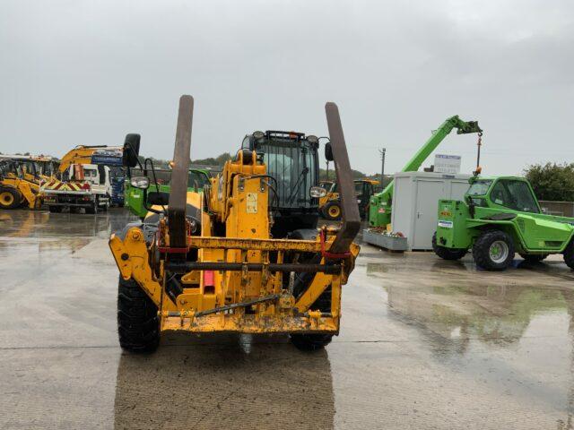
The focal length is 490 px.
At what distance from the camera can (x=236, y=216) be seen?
169 inches

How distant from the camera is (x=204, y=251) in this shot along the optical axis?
4238mm

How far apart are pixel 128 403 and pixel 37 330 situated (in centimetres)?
202

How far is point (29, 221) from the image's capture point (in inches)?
635

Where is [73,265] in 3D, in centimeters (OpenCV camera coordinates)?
(-366, 87, 846)

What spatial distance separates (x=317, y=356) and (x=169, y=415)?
1.63 m

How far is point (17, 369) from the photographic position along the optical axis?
3.89 m

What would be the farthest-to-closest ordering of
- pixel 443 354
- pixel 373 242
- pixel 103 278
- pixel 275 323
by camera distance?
pixel 373 242
pixel 103 278
pixel 443 354
pixel 275 323

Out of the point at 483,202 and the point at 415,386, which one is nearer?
the point at 415,386

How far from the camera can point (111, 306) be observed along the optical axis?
5895 mm

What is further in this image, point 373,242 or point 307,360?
point 373,242

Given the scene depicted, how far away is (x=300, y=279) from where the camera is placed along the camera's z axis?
462 cm

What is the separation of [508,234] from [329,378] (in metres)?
7.70

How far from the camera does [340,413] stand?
342 centimetres

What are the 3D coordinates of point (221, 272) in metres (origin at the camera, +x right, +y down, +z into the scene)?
(-0.54, 0.48, 4.12)

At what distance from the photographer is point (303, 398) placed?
362 cm

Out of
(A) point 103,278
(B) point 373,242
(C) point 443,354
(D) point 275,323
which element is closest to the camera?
(D) point 275,323

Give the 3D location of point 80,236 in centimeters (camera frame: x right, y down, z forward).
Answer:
(-528, 56, 1263)

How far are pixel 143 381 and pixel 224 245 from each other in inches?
48.1

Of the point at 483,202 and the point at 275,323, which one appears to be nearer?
the point at 275,323

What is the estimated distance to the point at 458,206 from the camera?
10.6 m

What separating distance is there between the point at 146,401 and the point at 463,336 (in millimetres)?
3446

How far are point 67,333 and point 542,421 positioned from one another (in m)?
4.16
